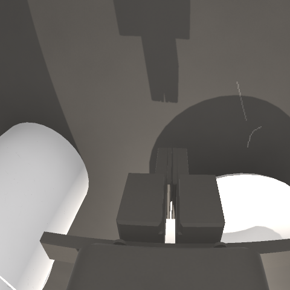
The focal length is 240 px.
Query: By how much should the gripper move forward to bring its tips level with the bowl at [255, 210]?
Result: approx. 0.8 inches
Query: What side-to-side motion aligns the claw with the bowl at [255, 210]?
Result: right 2.7 inches
